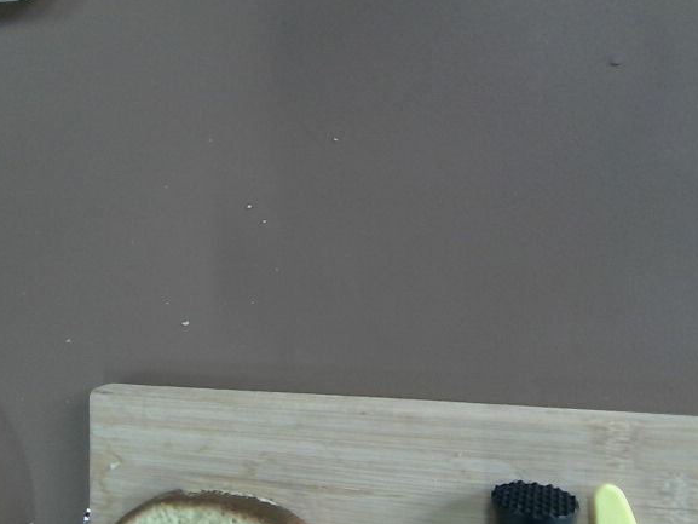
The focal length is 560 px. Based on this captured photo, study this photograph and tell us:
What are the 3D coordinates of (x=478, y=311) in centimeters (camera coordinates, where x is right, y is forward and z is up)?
(6.0, 25.8, -2.3)

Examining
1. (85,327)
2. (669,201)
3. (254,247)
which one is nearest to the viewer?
(669,201)

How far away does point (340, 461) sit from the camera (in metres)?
0.254

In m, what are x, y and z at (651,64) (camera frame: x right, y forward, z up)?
(0.132, 0.243, 0.086)

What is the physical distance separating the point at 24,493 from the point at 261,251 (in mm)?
197

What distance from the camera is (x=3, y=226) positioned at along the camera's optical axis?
1.069ft

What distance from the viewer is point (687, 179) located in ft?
0.781

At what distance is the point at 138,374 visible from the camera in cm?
30.1

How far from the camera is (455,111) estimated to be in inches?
10.35

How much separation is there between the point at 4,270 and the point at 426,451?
25.8 cm

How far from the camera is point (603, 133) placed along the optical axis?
0.810 feet

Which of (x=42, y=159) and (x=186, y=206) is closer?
(x=186, y=206)

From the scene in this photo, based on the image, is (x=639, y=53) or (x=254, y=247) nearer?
(x=639, y=53)

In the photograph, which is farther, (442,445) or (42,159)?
(42,159)

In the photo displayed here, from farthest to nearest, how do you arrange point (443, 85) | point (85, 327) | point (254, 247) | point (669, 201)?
point (85, 327) > point (254, 247) > point (443, 85) > point (669, 201)

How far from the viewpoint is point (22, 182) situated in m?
0.323

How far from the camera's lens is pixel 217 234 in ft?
0.957

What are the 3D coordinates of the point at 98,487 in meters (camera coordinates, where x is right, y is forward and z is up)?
(-0.127, 0.284, -0.114)

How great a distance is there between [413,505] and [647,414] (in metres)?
0.105

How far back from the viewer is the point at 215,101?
29.4 centimetres

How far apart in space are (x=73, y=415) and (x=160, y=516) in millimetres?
92

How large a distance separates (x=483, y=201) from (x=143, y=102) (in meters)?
0.189

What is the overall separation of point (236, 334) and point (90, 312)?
88mm
